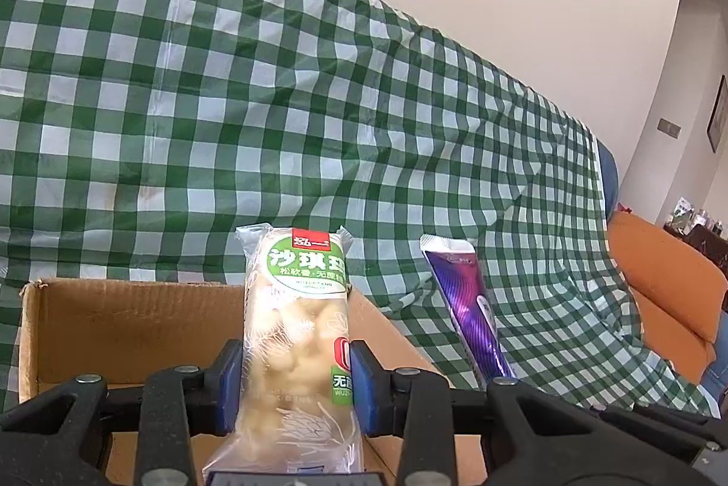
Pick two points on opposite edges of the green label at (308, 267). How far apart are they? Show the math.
True size ≈ 3.1 cm
Opposite edges: (266, 259), (345, 275)
Apparent size = √((345 − 266)² + (275 − 259)²) = 81 px
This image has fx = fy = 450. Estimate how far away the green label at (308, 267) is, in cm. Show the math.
Distance from the camera = focal length × true size / apparent size = 450 × 3.1 / 81 = 17.2 cm
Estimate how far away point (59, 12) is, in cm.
40.7
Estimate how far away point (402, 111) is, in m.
0.679
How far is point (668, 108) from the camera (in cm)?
208.1
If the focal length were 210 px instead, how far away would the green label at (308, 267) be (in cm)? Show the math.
Distance from the camera = focal length × true size / apparent size = 210 × 3.1 / 81 = 8.0 cm
